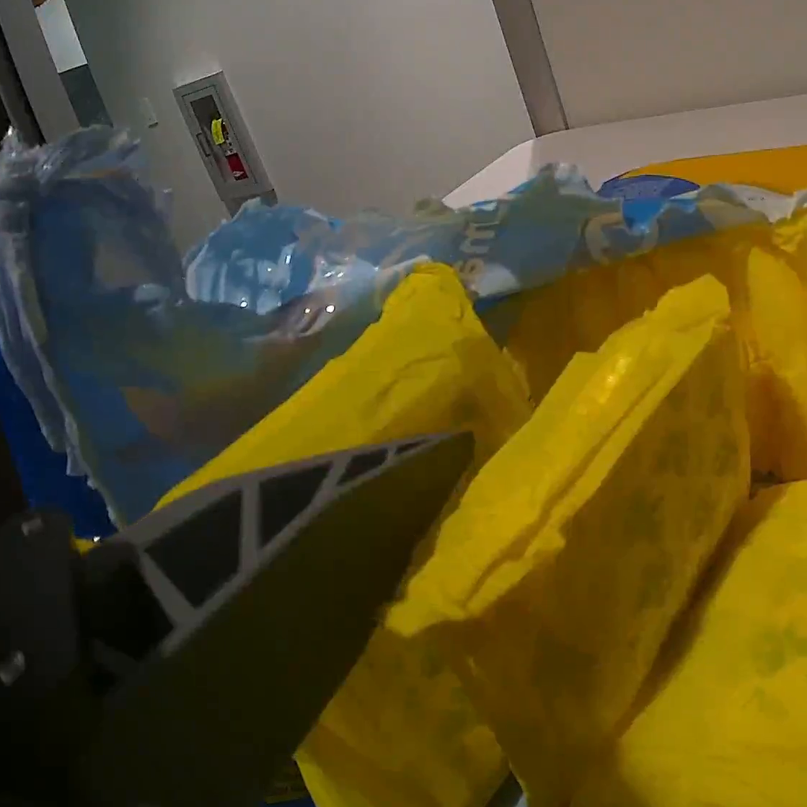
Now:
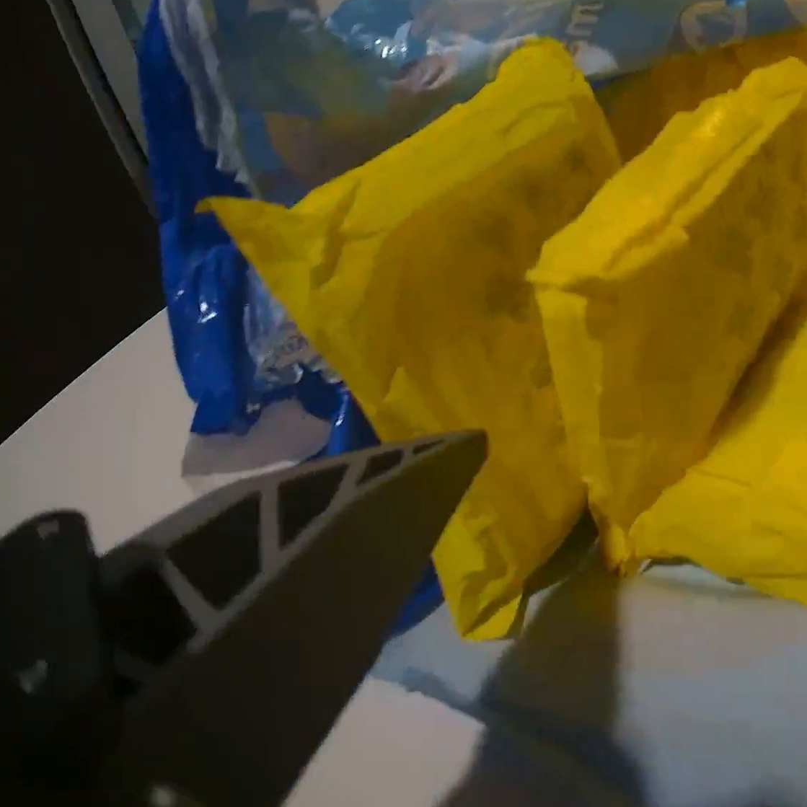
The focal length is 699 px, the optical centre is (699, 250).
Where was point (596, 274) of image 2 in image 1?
[450, 614]
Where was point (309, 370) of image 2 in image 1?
hidden
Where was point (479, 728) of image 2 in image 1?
out of view
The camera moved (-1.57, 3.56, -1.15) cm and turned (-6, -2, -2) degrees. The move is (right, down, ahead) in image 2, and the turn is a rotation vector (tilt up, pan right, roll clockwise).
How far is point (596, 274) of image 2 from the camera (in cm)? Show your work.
Match in image 1: (450, 614)
Lens distortion: too large to triangulate
Depth ≈ 11.3 cm
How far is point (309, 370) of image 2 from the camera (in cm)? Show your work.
Match in image 1: hidden, so can't triangulate
Depth ≈ 13.1 cm
